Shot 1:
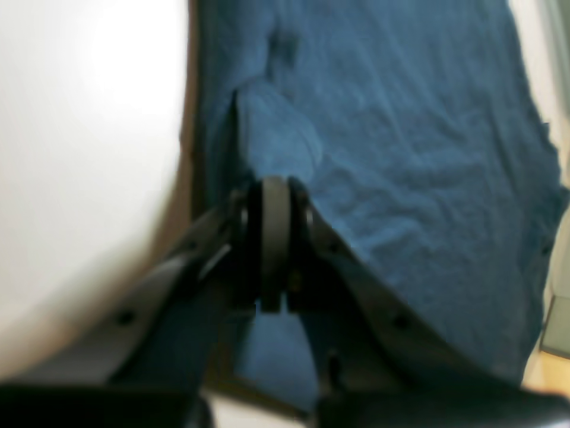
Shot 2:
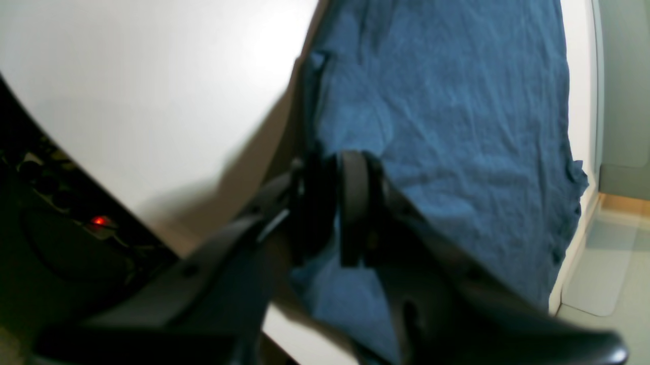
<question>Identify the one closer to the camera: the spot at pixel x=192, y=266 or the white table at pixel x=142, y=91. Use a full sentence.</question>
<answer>Of the spot at pixel x=192, y=266 and the white table at pixel x=142, y=91, the lower depth value goes to the spot at pixel x=192, y=266.</answer>
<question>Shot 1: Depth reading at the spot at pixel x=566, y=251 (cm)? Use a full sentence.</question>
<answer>The distance between the lens and the spot at pixel x=566, y=251 is 67.2 cm.</answer>
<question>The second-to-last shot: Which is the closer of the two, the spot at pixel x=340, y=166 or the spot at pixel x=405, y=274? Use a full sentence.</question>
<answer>For the spot at pixel x=340, y=166 versus the spot at pixel x=405, y=274, closer to the camera is the spot at pixel x=340, y=166.</answer>
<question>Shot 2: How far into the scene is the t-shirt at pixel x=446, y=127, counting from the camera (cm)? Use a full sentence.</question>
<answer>The camera sees the t-shirt at pixel x=446, y=127 at a depth of 20.8 cm.</answer>
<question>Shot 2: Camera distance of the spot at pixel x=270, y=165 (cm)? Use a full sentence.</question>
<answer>The distance between the lens and the spot at pixel x=270, y=165 is 13.6 cm.</answer>
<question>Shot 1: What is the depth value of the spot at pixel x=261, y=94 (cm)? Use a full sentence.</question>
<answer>The spot at pixel x=261, y=94 appears at a camera distance of 15.4 cm.</answer>
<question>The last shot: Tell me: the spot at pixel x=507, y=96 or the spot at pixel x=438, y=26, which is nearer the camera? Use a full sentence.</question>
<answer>Between the spot at pixel x=507, y=96 and the spot at pixel x=438, y=26, the one that comes first in depth is the spot at pixel x=438, y=26.</answer>
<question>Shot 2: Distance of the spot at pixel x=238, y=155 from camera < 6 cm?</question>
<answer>No</answer>
